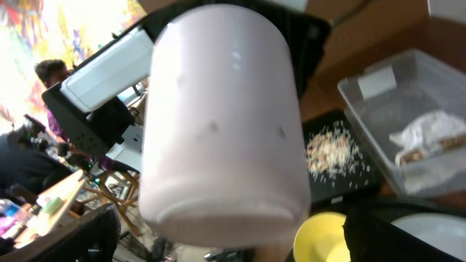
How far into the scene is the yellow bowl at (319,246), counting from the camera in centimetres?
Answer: 44.4 cm
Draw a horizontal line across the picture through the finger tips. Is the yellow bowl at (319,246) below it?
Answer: yes
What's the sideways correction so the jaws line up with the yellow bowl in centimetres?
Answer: 16.6 cm to the right
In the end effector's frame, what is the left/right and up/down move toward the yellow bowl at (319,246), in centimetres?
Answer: 16.6 cm to the right and 31.3 cm down
